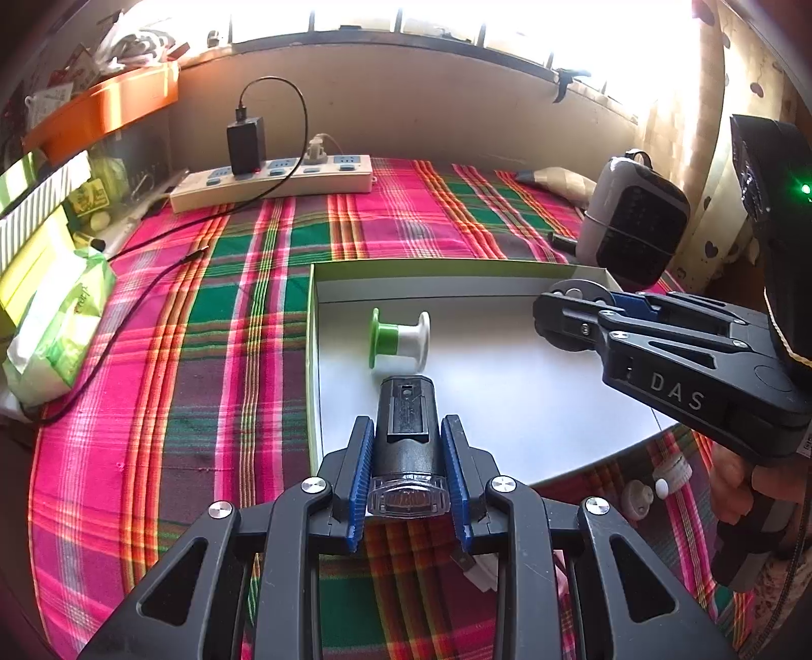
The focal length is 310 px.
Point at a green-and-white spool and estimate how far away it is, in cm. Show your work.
Pixel: (387, 337)
Edges: (369, 337), (428, 341)
Apparent size = √((428 − 369)² + (341 − 337)²) = 59 px
True size ≈ 3.1 cm
Distance = focal length × true size / apparent size = 310 × 3.1 / 59 = 16.3 cm
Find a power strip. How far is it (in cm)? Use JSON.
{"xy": [342, 172], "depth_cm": 30.6}
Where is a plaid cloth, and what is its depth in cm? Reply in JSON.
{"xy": [190, 416], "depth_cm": 14.5}
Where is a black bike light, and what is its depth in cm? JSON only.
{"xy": [407, 487], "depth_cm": 9.1}
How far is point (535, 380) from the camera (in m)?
0.189
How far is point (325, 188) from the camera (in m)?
0.313
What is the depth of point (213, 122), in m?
0.346
